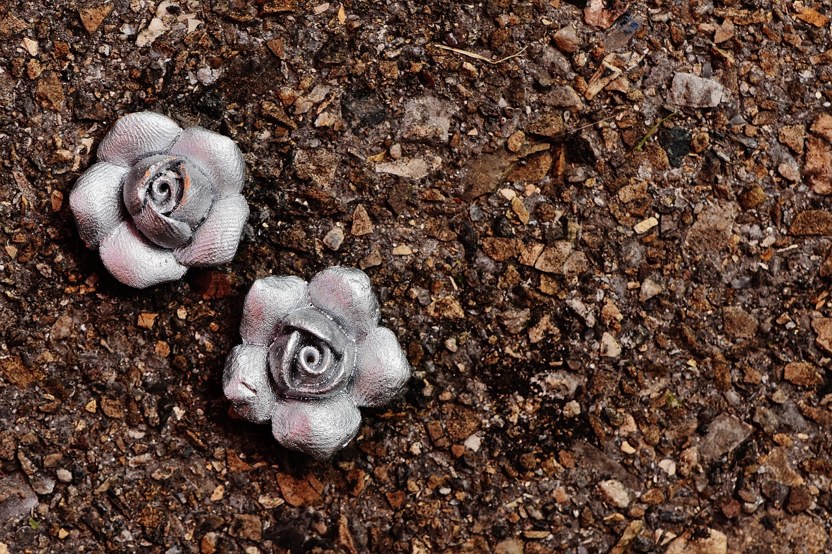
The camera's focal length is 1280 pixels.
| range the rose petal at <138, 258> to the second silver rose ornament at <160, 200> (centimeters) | 1.4 |
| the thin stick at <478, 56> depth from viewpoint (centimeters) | 28.0 |
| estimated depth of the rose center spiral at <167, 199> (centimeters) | 26.1 |
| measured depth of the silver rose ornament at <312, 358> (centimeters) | 25.9 |
